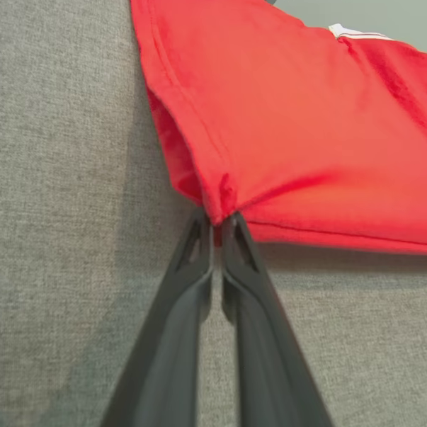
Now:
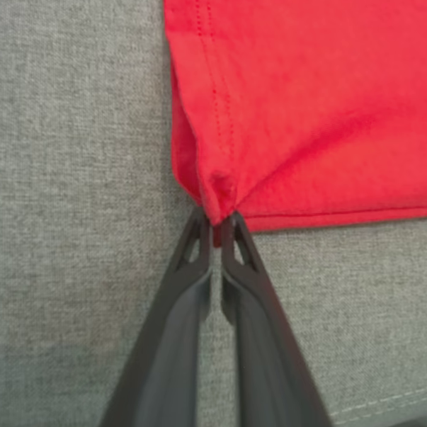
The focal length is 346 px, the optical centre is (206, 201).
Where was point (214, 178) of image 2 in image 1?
moved
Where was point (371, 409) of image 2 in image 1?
out of view
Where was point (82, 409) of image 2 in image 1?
out of view
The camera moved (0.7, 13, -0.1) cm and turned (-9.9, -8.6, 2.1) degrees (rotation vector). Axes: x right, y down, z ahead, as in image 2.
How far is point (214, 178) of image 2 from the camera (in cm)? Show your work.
In image 1: it moved, so can't triangulate
Estimated depth ~ 10.1 cm
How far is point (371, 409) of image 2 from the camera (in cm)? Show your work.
In image 1: out of view, so can't triangulate
Estimated depth ~ 11.8 cm
